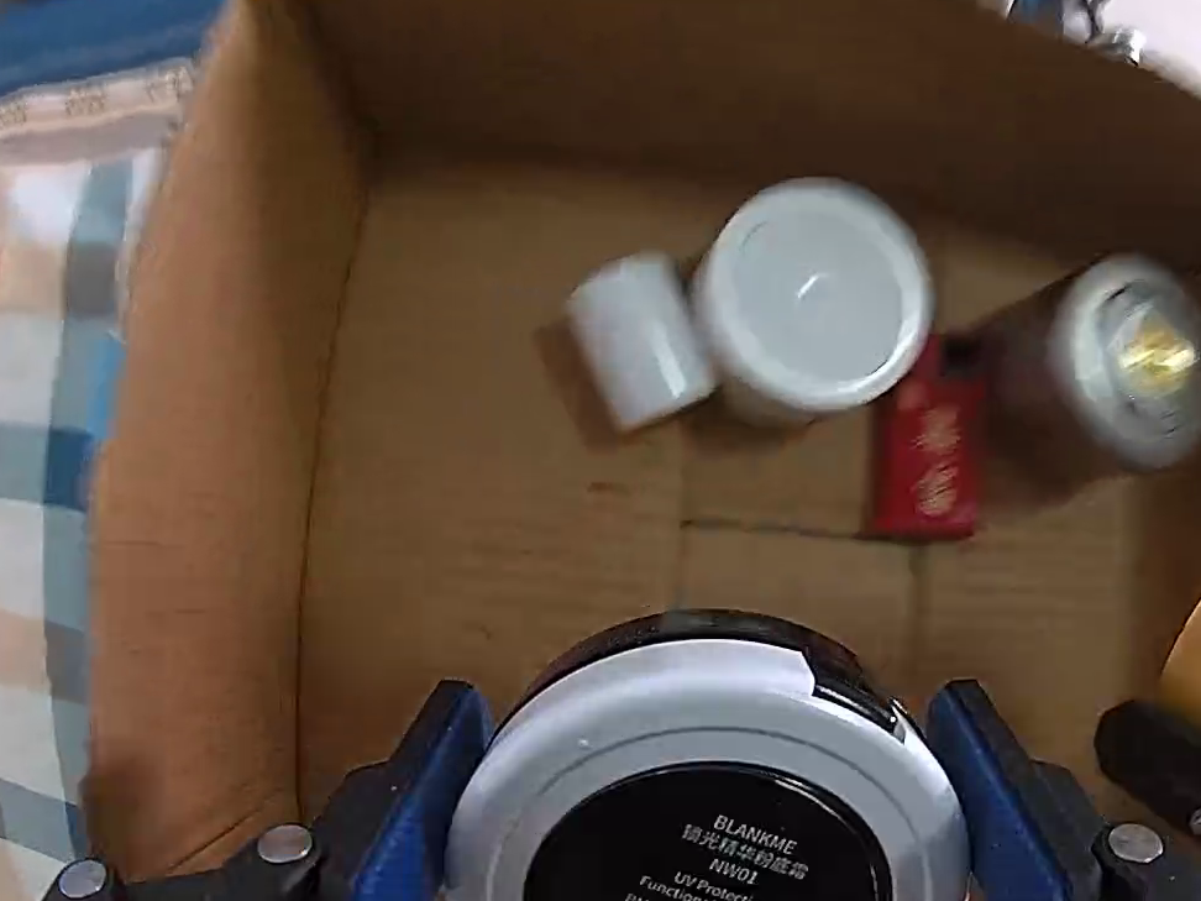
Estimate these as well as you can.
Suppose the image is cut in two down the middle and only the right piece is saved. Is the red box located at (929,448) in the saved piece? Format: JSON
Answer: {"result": "yes"}
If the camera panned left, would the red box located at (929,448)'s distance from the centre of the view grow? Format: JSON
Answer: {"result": "yes"}
